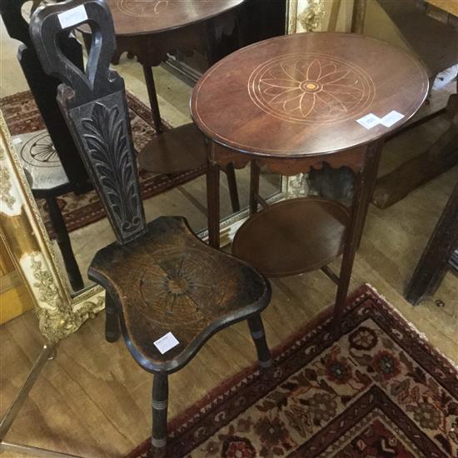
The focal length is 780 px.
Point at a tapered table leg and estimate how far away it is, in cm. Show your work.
Position in the image: (355, 226)
Edge pixels: (334, 328), (375, 141)
Apparent size = √((375 - 334)² + (328 - 141)²) = 191 px
Physical size ≈ 47.3 cm
Distance = focal length × physical size / apparent size = 780 × 47.3 / 191 = 193.2 cm
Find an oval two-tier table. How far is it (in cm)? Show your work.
Position in the image: (303, 135)
Edge pixels: (268, 275), (333, 35)
Apparent size = √((333 - 268)² + (275 - 35)²) = 249 px
Physical size ≈ 59.8 cm
Distance = focal length × physical size / apparent size = 780 × 59.8 / 249 = 187.3 cm
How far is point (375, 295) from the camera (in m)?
2.375
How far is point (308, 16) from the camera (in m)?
2.208
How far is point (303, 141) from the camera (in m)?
1.737
